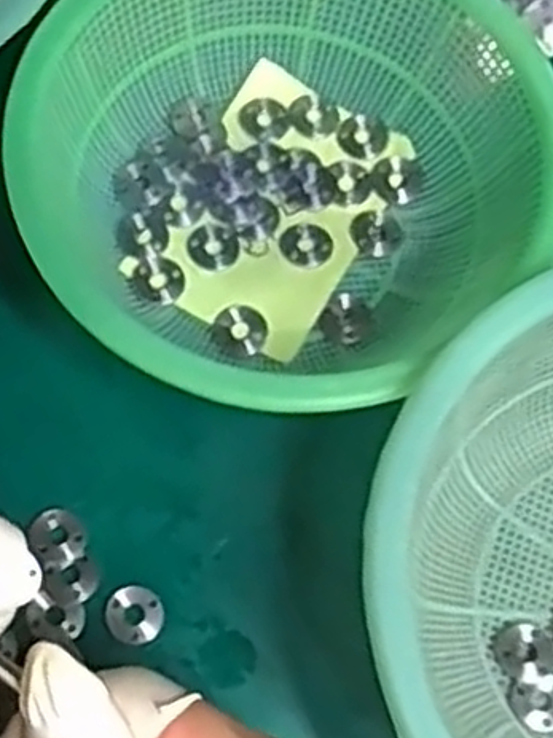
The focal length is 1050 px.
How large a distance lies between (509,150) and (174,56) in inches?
4.56

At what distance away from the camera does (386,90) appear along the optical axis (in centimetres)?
37.5

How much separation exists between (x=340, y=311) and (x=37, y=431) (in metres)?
0.10

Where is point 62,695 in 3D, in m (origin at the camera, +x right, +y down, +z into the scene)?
(-0.045, 0.069, 0.216)

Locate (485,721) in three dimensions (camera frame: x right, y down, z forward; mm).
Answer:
(60, 102, 307)

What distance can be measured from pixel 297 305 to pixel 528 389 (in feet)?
0.25

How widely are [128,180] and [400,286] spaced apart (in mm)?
98

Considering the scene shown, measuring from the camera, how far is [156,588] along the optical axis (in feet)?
1.02

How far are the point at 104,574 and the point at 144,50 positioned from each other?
17.4 centimetres

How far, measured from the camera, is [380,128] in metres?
0.38

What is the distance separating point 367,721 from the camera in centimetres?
31.1

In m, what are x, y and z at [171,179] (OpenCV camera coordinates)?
(-0.036, -0.064, 0.361)

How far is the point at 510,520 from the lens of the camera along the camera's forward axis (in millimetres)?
334

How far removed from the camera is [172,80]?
1.214 ft

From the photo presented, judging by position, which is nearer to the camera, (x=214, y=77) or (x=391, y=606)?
(x=391, y=606)

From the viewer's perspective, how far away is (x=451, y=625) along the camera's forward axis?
31.7cm

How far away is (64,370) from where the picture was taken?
32.9 centimetres

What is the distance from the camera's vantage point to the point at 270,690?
1.014 feet

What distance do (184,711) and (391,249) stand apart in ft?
0.62
